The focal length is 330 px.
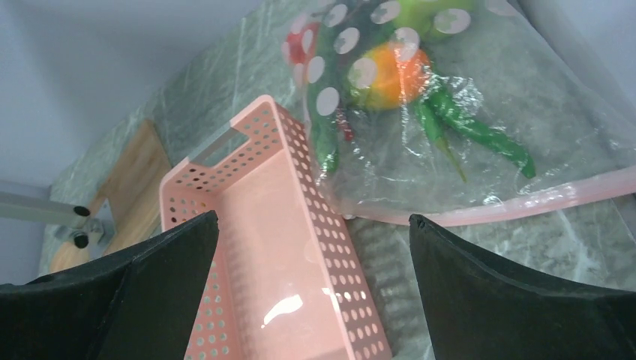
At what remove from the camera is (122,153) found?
0.67m

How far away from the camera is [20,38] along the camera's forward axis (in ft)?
1.72

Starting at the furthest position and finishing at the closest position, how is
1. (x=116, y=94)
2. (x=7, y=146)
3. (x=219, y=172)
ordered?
(x=7, y=146), (x=116, y=94), (x=219, y=172)

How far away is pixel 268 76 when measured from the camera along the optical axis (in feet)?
1.59

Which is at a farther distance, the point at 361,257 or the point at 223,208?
the point at 223,208

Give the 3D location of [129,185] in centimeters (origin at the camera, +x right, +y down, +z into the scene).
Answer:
(-37.4, 1.4, 62.2)

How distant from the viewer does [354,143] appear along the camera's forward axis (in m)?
0.29

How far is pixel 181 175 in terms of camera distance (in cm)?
41.8

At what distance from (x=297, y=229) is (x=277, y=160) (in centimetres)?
9.8

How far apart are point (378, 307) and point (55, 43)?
2.138 ft

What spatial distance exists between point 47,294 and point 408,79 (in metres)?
0.26

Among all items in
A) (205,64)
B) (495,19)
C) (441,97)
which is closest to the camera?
(441,97)

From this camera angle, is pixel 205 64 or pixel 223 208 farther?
pixel 205 64

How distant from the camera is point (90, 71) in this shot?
0.60 meters

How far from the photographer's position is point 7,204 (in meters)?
0.50

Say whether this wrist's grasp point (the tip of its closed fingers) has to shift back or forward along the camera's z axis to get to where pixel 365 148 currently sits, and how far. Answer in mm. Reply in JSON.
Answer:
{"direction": "forward", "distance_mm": 140}

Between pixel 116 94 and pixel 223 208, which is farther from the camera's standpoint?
pixel 116 94

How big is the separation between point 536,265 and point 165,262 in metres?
0.27

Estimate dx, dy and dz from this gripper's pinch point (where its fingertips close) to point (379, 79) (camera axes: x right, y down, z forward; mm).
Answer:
(52, -100, 120)

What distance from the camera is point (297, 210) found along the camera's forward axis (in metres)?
0.40

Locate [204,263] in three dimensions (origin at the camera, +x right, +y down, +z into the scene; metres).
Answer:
(-0.049, 0.035, 0.133)

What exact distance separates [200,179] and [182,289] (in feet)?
1.13

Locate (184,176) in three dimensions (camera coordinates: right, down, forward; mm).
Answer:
(-181, -2, 421)

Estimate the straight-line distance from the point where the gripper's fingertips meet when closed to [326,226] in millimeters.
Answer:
154

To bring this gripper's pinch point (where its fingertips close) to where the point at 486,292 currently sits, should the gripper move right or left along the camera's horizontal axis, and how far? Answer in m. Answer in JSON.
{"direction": "right", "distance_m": 0.044}

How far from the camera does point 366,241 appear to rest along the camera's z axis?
0.34 metres

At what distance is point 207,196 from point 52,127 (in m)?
0.53
